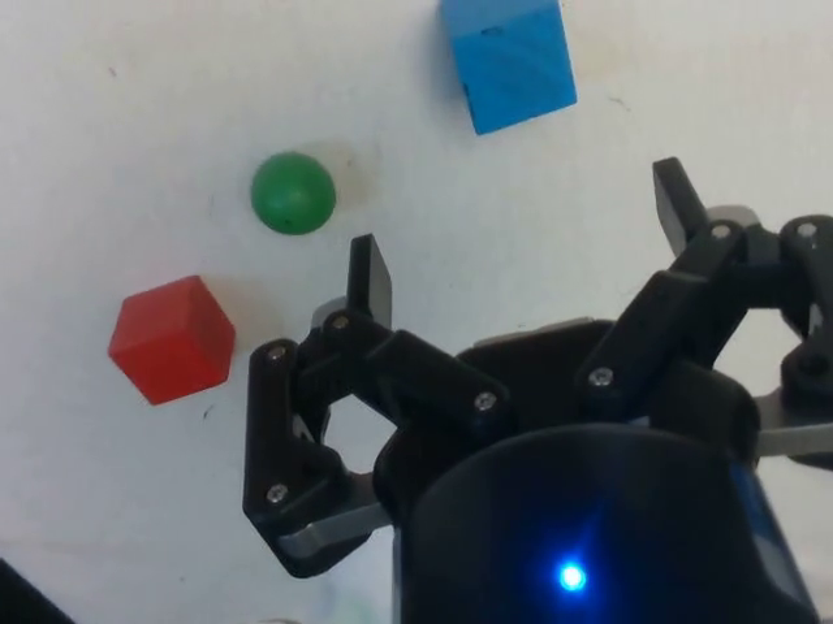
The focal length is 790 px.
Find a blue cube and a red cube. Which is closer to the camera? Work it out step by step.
Blue cube: at (508, 59), depth ≈ 34.4 cm
Red cube: at (172, 339), depth ≈ 44.3 cm
Comparison: 34.4 < 44.3
Answer: blue cube
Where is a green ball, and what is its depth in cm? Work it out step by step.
Position in the image: (293, 193)
Edge pixels: (251, 193), (335, 193)
Size in the image = 335 - 251 = 84 px
Real size ≈ 4.3 cm
Distance = focal length * real size / size in the image = 790 * 4.3 / 84 = 40.4 cm
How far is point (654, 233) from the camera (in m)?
0.48
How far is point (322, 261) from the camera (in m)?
0.48
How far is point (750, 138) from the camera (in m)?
0.45
